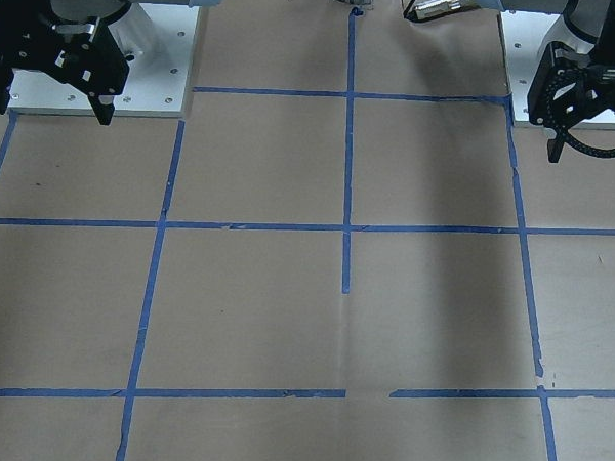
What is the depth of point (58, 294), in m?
0.90
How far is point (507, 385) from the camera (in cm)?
86.9
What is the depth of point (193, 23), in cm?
113.7
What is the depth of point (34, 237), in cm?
94.1
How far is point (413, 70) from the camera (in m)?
1.12
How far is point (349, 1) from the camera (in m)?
1.18
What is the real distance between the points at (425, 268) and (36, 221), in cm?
52.3
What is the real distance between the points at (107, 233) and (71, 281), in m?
0.08
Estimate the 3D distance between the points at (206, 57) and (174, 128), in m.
0.15
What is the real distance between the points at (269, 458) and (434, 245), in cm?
35.2
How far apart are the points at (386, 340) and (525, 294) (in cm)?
19.4
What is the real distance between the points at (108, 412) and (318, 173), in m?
0.42
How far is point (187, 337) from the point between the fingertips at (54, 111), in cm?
33.6
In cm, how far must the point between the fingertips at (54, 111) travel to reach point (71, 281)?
34.1
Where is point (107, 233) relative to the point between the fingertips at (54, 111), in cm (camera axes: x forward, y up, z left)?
32.1, -8.2, 8.7
